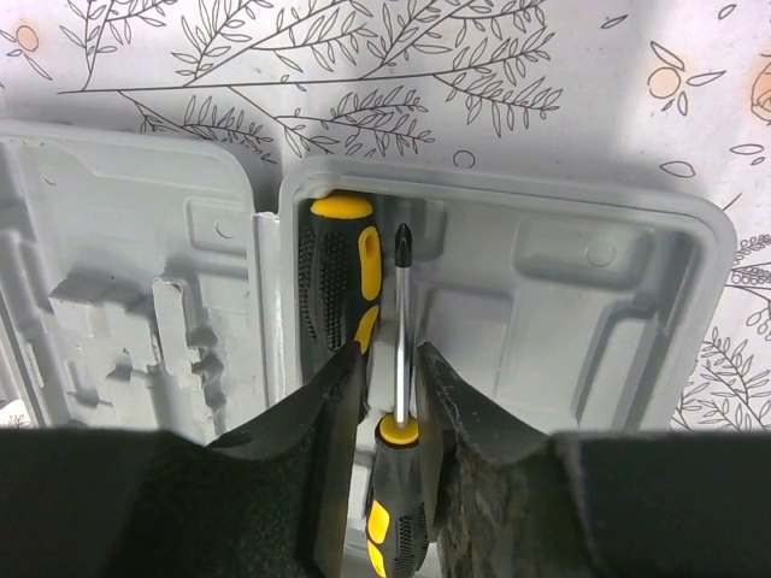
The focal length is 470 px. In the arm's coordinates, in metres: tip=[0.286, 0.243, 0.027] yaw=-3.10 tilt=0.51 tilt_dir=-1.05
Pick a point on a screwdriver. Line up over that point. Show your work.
Screwdriver: at (339, 259)
Going straight down, the gripper lands at: (390, 348)
Error right in the picture ≈ -0.013 m
Error up in the picture ≈ 0.032 m
Picture right, in the arm's axes = (cos(yaw), sin(yaw)) = (cos(-3.10), sin(-3.10)) = (-0.999, -0.042)
Picture up, in the arm's axes = (-sin(yaw), cos(yaw)) = (0.042, -0.999)
Move = error right × picture right + error up × picture up = -0.013 × (-0.999, -0.042) + 0.032 × (0.042, -0.999) = (0.014, -0.031) m
Target = tip + move = (0.286, 0.243) + (0.014, -0.031) = (0.300, 0.212) m
Length of the move = √(0.014² + (-0.031)²) = 0.034 m
Lined up to begin with (within 0.02 m)? 0.034 ≥ 0.02, so no
